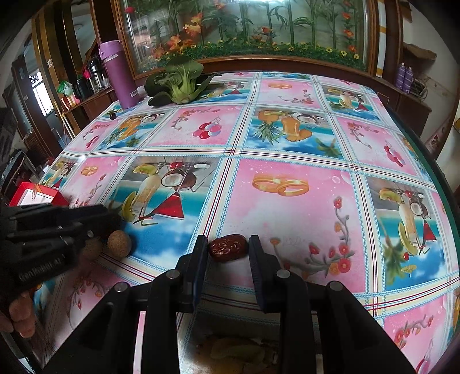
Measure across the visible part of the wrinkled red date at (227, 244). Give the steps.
Real size ≈ 1.9 cm
Edge pixels: (225, 235), (231, 261)
Apparent size = √((231 − 225)² + (261 − 235)²) = 27 px
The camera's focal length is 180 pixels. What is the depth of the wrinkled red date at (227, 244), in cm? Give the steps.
Distance = focal length × real size / apparent size = 180 × 1.9 / 27 = 12.7 cm
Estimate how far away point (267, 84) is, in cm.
33.9
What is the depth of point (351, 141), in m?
0.198
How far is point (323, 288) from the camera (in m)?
0.066
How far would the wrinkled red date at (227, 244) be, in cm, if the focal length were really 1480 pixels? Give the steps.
Distance = focal length × real size / apparent size = 1480 × 1.9 / 27 = 104.1 cm
